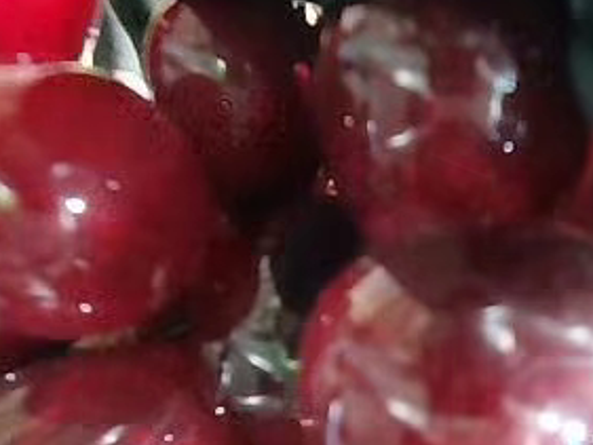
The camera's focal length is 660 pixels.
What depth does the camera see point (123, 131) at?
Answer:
7.4 centimeters
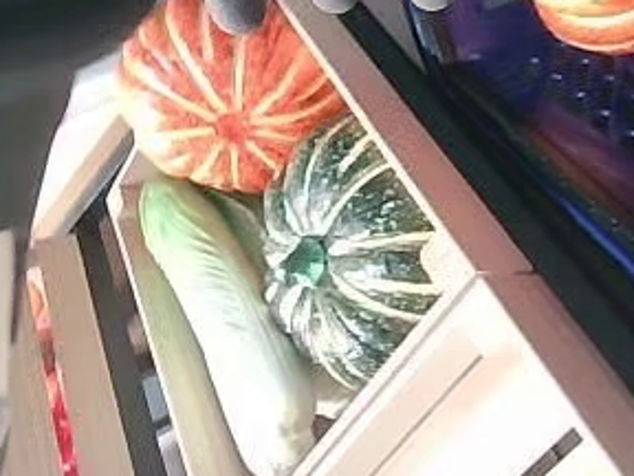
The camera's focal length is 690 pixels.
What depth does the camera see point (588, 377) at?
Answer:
38.1 centimeters
